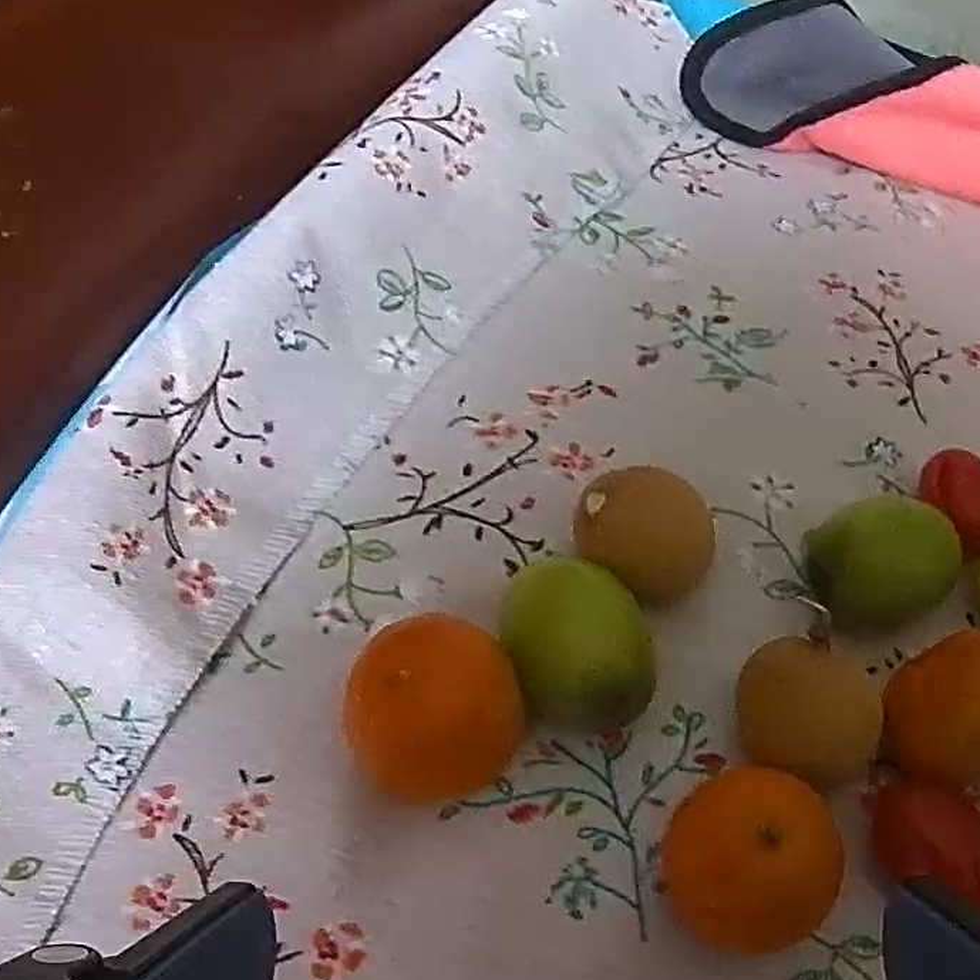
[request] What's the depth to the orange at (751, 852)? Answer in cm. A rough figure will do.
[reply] 17 centimetres.
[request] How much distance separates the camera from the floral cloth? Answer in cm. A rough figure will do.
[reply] 28 centimetres.
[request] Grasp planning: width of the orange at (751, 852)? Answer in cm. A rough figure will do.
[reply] 3 centimetres.
